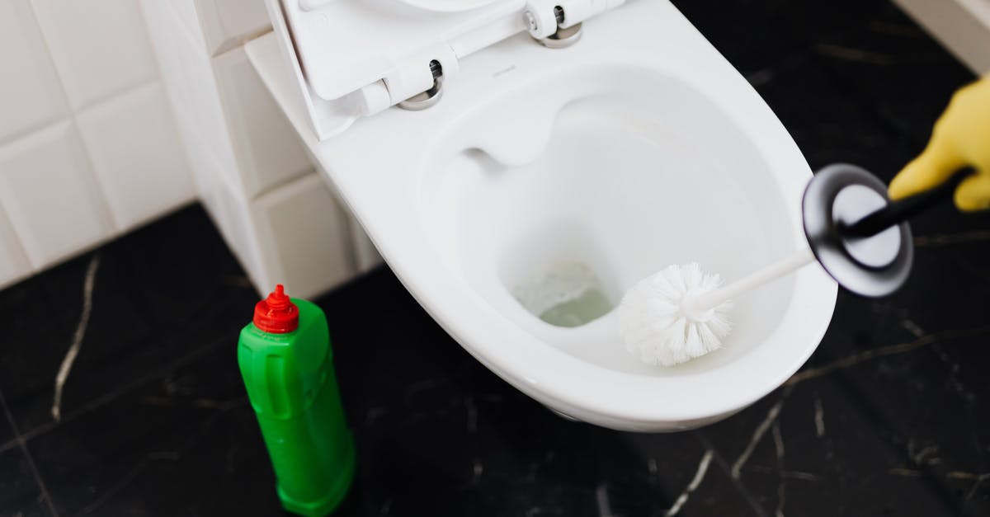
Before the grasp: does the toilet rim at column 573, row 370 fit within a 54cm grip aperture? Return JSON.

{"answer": true}

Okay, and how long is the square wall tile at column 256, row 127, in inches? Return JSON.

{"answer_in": 5.2}

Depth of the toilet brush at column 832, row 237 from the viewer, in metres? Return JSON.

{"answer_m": 1.052}

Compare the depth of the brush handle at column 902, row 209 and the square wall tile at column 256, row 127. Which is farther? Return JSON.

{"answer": "square wall tile"}

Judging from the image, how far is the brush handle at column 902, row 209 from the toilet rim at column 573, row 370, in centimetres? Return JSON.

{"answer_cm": 29.7}

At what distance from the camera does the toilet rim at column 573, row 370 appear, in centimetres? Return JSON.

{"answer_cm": 120.0}

